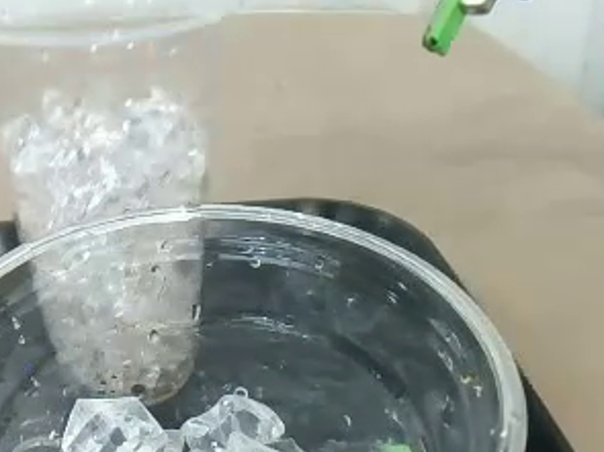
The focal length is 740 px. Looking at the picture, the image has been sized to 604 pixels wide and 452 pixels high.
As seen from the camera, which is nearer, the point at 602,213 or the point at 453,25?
the point at 453,25

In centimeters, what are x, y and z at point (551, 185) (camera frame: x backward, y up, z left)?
(-45.0, 2.7, -15.7)

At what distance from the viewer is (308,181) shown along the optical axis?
0.434 m

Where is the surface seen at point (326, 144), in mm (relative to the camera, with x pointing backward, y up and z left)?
(-479, 53, -16)

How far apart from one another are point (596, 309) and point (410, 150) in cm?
18.0

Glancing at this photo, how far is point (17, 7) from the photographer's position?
0.231m

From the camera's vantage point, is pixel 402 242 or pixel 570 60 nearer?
pixel 402 242

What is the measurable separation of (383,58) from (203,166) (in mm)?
434

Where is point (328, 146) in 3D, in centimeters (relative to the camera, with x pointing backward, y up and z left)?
(-47.5, 5.1, -1.7)

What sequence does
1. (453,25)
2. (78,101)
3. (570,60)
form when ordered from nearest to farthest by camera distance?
(78,101)
(453,25)
(570,60)

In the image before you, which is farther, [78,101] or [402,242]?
[402,242]

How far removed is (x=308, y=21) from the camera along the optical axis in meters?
0.718

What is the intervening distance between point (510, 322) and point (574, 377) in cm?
4.1

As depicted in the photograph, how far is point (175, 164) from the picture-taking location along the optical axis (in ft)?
0.728

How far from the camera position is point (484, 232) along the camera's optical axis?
0.397m

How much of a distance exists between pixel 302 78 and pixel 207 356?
449 millimetres

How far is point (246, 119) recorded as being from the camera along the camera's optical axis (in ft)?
1.662

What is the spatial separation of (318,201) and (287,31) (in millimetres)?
352

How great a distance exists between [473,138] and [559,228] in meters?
0.115

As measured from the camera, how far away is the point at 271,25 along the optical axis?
69.7 centimetres

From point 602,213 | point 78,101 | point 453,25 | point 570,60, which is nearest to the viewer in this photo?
point 78,101

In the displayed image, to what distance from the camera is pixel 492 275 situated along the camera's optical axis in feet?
1.187

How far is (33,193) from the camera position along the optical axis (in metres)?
0.216
